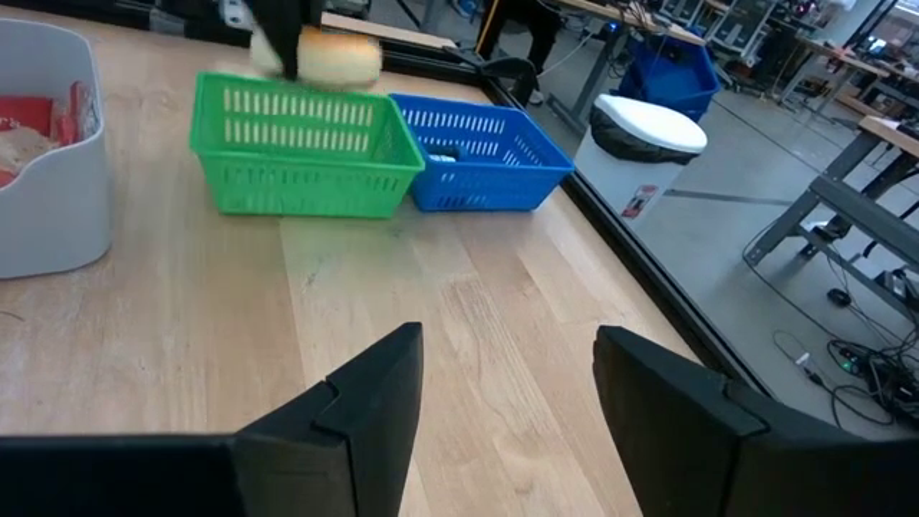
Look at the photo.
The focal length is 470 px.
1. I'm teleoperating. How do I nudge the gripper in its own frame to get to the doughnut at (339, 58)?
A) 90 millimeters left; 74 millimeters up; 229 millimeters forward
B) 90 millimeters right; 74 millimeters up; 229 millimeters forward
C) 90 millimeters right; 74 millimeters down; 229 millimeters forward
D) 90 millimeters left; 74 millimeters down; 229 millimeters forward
A)
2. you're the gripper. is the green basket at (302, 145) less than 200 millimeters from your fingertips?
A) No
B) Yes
A)
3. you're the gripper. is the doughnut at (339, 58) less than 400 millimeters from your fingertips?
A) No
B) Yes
B)
